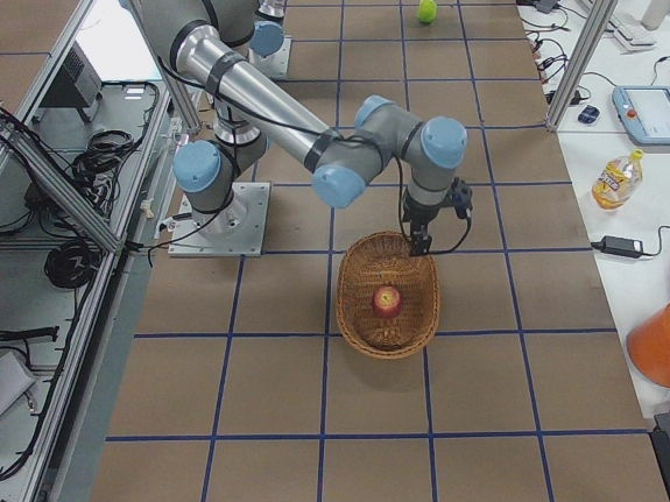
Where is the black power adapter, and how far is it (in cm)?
(613, 245), 125.5 cm
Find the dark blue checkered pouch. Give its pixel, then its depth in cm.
(587, 115), 153.3 cm
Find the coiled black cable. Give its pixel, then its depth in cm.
(71, 263), 200.0 cm
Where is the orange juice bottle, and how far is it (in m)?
(620, 177), 1.250 m
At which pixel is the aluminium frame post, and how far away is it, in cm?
(591, 34), 113.0 cm
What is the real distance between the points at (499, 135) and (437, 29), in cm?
61.6
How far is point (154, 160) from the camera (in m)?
2.278
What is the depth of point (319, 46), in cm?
164.7
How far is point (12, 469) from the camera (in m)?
1.505
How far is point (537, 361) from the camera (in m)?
1.026
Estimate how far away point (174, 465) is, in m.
0.920
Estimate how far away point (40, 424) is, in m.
1.588
